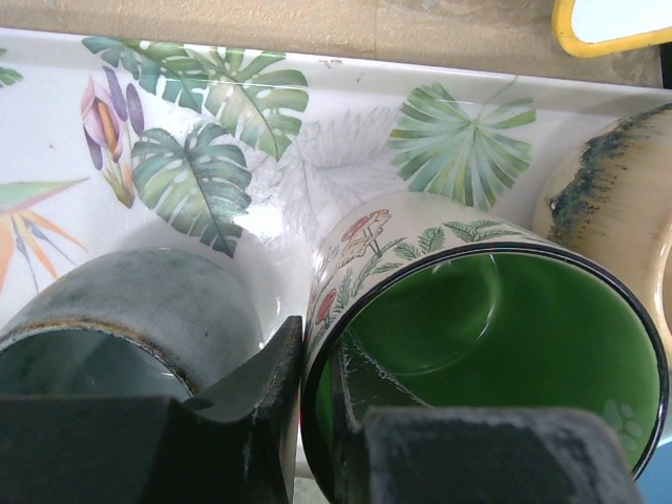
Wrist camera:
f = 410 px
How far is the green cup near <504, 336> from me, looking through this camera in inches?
6.8 inches
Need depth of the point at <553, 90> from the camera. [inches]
7.3 inches
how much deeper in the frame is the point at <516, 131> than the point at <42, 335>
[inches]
1.8 inches
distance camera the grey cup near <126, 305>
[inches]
5.2 inches
